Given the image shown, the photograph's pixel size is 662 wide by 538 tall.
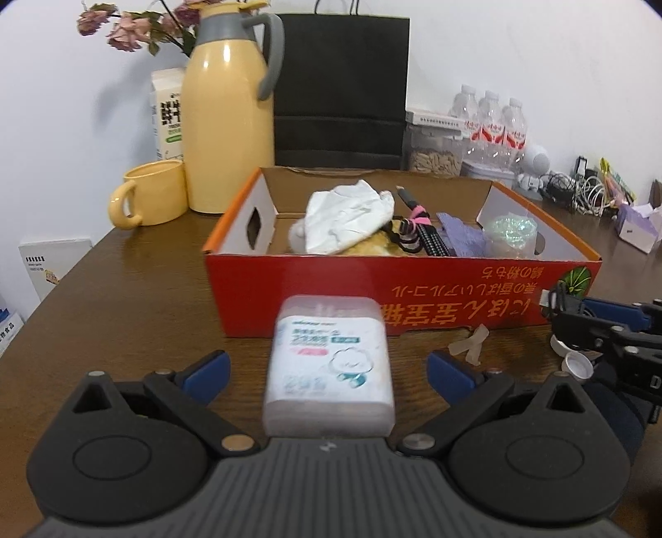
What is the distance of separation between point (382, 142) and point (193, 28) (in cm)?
41.0

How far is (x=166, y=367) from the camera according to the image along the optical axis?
0.189 metres

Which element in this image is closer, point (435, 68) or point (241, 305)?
point (241, 305)

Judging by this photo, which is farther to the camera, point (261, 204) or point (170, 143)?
point (170, 143)

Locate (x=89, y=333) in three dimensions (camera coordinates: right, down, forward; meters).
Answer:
(-0.210, 0.050, 0.207)

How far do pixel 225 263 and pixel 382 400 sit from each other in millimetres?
117

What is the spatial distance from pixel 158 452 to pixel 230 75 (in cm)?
41.0

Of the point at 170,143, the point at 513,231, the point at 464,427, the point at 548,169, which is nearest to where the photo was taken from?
the point at 464,427

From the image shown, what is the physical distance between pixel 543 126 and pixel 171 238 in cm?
83.5

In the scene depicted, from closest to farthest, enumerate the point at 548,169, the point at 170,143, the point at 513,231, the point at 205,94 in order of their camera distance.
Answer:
the point at 513,231 → the point at 205,94 → the point at 170,143 → the point at 548,169

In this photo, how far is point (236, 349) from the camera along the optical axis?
0.683 ft

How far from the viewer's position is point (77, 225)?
26.30 inches

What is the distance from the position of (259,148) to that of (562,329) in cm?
40.2

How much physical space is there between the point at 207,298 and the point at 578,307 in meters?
0.291

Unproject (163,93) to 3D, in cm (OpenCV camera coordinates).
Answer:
(-26.6, -29.2, 37.8)

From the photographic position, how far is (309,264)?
7.07 inches

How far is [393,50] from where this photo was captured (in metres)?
0.412

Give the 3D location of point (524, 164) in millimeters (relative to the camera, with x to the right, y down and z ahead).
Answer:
(457, -263, 589)

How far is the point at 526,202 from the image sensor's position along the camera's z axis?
1.027 feet

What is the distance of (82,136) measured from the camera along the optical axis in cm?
53.9

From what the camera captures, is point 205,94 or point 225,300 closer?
point 225,300

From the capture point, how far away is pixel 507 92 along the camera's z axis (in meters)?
0.535

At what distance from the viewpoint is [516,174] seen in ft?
1.949
